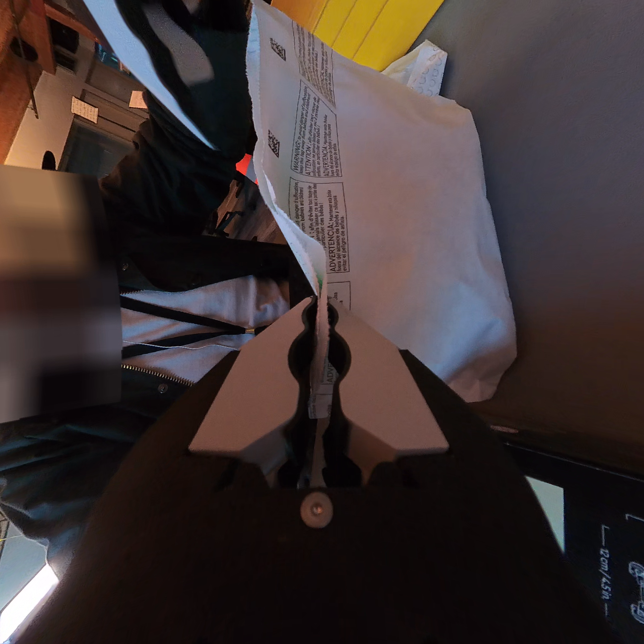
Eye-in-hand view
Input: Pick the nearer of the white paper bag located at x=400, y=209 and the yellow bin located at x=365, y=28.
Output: The white paper bag is in front.
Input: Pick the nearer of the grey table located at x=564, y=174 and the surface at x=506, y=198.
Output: The grey table located at x=564, y=174 is in front.
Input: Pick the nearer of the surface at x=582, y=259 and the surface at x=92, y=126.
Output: The surface at x=582, y=259 is in front.
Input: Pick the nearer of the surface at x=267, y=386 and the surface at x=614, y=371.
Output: The surface at x=267, y=386 is in front.
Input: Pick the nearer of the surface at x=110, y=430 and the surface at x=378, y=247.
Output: The surface at x=378, y=247 is in front.
